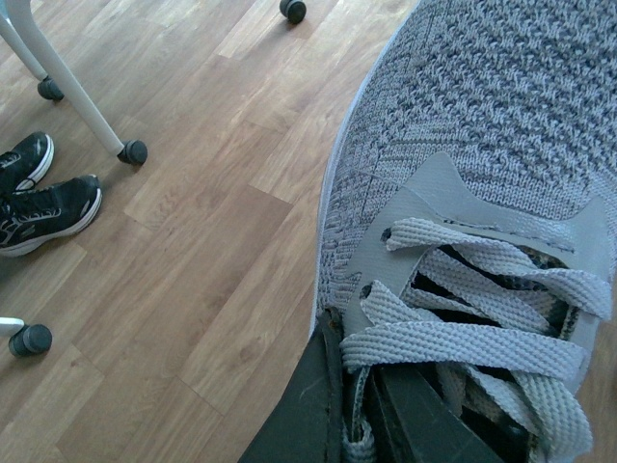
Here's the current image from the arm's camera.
<question>Looking at this photo, is the surface at (175, 231) or the grey knit sneaker @ (482, 125) farther from where the picture was taken? Reply in plain English.</question>
<answer>Measured from the camera, the farther of the surface at (175, 231) and the grey knit sneaker @ (482, 125) is the surface at (175, 231).</answer>
<question>Looking at this photo, is the surface at (547, 83) or the surface at (211, 249) farther from where the picture was taken? Reply in plain English.</question>
<answer>Measured from the camera, the farther of the surface at (547, 83) and the surface at (211, 249) is the surface at (211, 249).</answer>
<question>Looking at this photo, is the surface at (596, 18) or the surface at (35, 285) farther from where the picture was taken? Reply in plain English.</question>
<answer>Measured from the camera, the farther of the surface at (596, 18) and the surface at (35, 285) is the surface at (35, 285).</answer>
